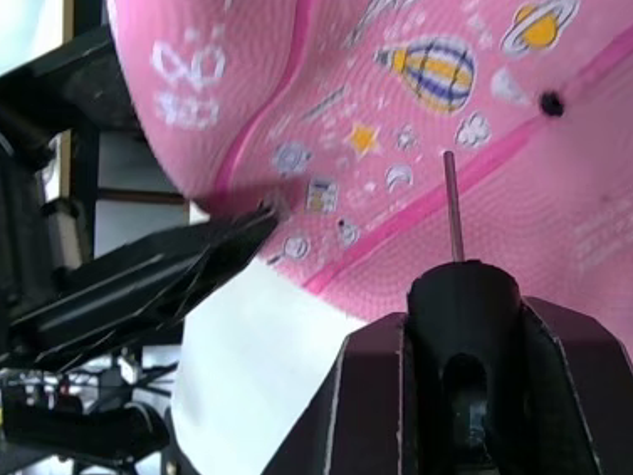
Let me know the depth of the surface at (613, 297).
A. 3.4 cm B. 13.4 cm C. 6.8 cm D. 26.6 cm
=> B. 13.4 cm
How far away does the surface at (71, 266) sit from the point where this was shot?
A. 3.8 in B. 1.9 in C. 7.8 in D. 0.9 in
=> C. 7.8 in
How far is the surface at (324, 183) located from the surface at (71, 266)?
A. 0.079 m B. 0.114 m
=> A. 0.079 m
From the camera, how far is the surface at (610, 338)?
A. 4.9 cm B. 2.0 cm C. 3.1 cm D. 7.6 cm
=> D. 7.6 cm
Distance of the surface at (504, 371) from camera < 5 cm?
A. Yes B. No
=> B. No
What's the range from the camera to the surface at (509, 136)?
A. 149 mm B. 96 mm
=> A. 149 mm
